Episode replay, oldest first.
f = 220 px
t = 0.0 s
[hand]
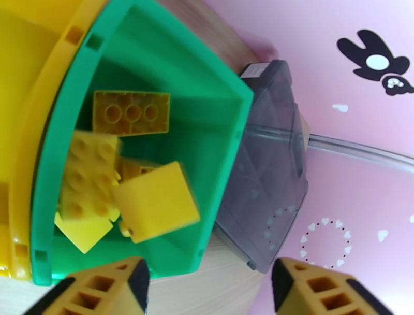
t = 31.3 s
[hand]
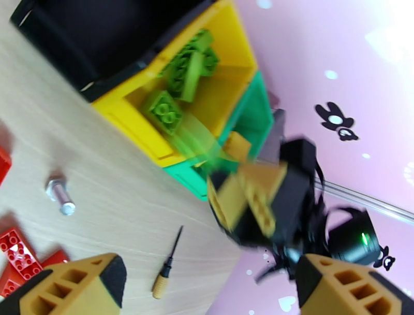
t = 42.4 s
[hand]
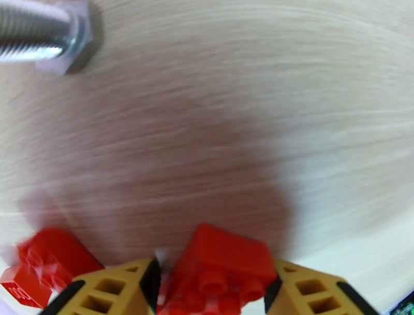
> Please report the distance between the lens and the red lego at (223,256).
~6.8cm
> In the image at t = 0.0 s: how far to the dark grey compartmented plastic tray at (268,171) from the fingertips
~17.5cm
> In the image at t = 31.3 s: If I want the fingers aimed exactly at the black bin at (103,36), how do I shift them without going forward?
left 10.8cm; up 11.8cm
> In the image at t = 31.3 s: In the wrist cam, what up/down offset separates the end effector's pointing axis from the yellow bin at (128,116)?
up 3.5cm
